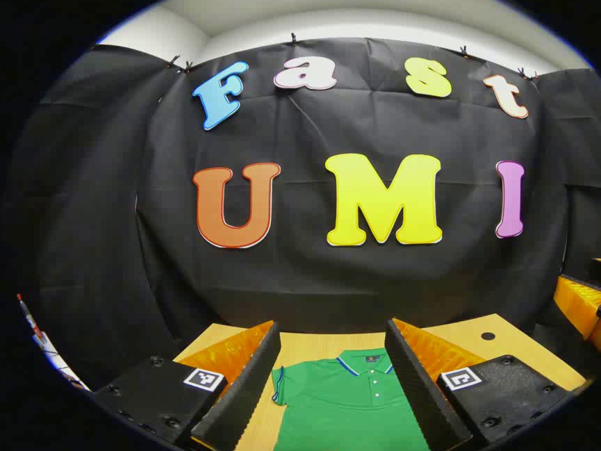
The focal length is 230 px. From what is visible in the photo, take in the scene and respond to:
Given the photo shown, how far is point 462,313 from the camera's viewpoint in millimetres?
515

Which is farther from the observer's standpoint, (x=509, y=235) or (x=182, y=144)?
(x=182, y=144)

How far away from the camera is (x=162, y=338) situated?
2.037 feet

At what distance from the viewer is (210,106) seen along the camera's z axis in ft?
2.134

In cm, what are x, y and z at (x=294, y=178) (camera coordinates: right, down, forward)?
(-1.8, -14.5, 60.1)

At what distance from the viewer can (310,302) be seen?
0.584 m

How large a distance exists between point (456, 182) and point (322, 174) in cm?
39.9

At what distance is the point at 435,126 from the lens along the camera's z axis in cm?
53.2

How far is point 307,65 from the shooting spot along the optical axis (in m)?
0.578

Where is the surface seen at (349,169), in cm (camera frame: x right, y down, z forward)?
(12.8, -17.4, 57.4)

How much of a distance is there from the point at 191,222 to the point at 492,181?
0.958m

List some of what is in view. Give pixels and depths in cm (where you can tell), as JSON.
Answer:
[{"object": "wooden table", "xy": [312, 345], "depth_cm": 51.9}, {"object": "green shirt", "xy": [347, 411]}]

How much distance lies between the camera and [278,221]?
1.969 feet

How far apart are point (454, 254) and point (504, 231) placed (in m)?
0.205

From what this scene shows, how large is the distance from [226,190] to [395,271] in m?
0.547

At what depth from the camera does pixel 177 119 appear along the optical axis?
64.7cm
